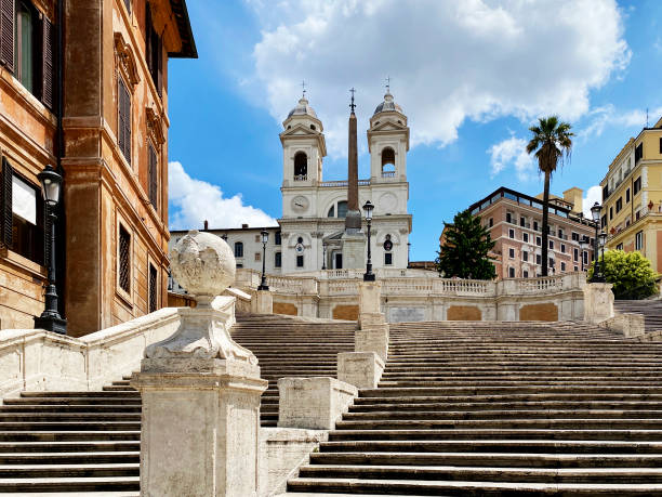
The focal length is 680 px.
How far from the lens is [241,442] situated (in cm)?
590

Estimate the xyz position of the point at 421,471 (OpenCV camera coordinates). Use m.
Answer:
(1.14, 2.82, 8.65)

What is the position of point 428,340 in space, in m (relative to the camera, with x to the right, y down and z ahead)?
(2.65, 2.49, 18.52)

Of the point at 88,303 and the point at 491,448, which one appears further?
the point at 88,303

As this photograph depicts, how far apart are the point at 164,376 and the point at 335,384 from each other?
17.1 feet

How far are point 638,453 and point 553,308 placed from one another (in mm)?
27362

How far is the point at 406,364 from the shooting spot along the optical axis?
50.2 feet

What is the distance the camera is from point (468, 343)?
58.2 feet

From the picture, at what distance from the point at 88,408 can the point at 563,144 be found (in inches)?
1709

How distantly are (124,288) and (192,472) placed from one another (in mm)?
15152

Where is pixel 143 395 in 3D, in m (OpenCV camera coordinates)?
(-1.54, 1.21, 5.61)

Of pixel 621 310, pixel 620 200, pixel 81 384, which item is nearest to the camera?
pixel 81 384

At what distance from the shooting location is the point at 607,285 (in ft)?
87.9

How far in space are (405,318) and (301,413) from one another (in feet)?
90.4

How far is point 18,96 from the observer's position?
15.0 metres

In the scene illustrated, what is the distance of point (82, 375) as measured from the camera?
1342cm

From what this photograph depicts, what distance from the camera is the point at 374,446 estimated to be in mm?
9656

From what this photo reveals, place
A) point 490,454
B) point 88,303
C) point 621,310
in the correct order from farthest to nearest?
1. point 621,310
2. point 88,303
3. point 490,454

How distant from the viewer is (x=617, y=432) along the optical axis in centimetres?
975

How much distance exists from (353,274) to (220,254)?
4850 centimetres

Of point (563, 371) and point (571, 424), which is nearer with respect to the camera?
point (571, 424)

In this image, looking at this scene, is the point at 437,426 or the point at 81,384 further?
the point at 81,384

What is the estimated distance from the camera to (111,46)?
60.2ft
